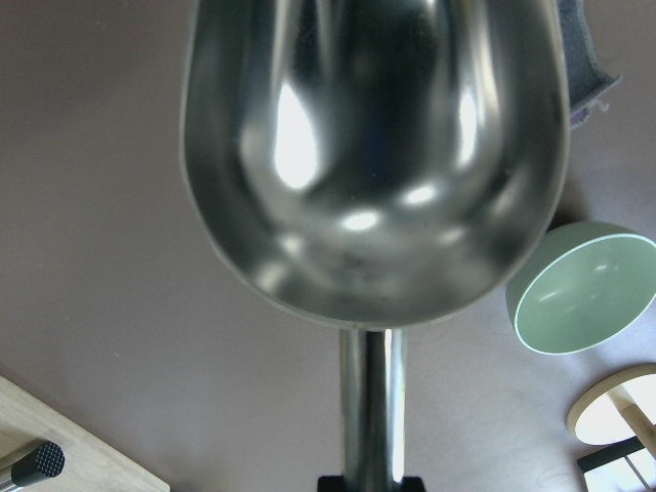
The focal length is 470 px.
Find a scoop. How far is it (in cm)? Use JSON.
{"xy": [376, 144], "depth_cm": 12.1}
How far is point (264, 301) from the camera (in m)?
0.415
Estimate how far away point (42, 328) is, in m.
0.391
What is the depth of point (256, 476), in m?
0.564
